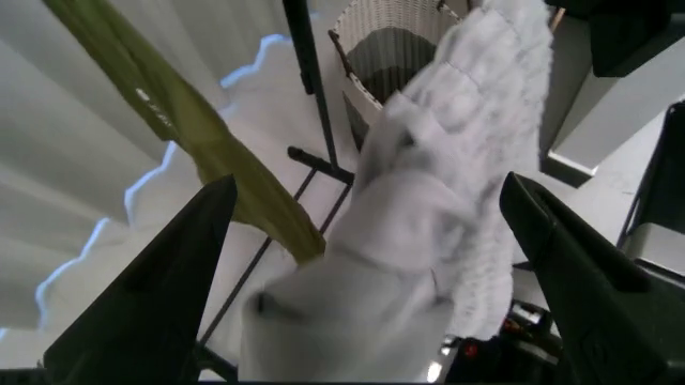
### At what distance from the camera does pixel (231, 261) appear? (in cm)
Looks like 118.5 centimetres.

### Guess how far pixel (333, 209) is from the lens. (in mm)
1207 millimetres, roughly.

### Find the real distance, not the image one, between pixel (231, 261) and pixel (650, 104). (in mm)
Straight line: 1240 millimetres.

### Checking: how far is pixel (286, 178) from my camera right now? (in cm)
Approximately 128.2 centimetres.

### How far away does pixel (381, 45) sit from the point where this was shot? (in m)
Looks like 1.199 metres.

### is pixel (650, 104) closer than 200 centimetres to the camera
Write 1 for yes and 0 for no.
1

